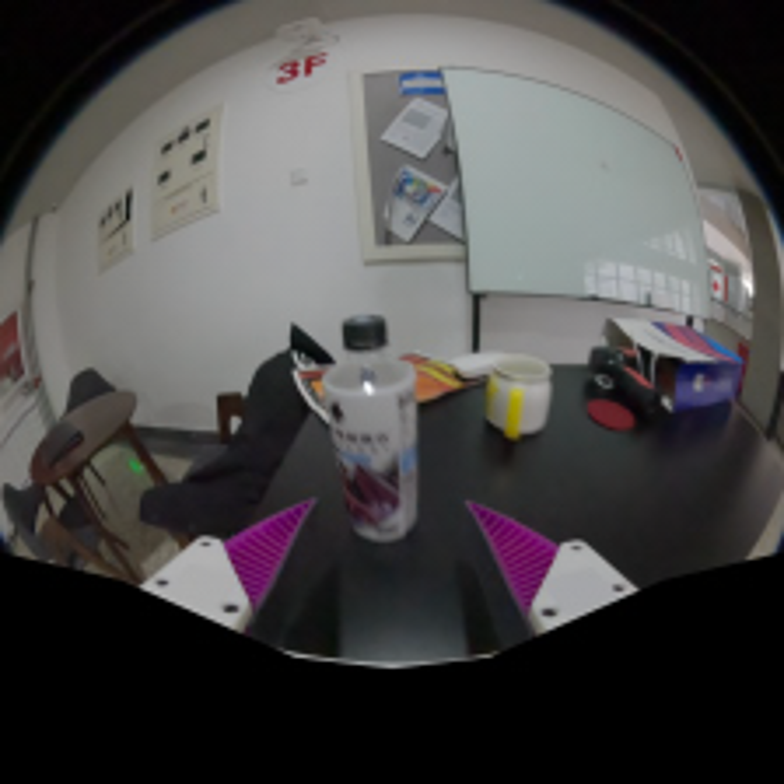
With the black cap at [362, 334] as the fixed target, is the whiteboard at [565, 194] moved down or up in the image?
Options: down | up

down

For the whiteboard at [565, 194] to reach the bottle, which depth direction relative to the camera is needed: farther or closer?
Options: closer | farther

closer

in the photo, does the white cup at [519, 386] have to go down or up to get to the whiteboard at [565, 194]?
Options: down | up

up

